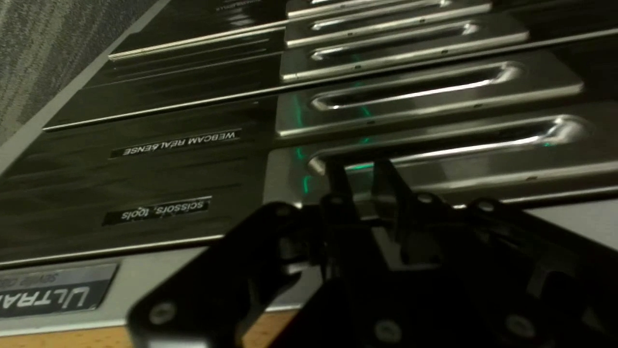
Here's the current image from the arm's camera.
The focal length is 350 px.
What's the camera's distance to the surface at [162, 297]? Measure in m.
The depth is 0.083 m.
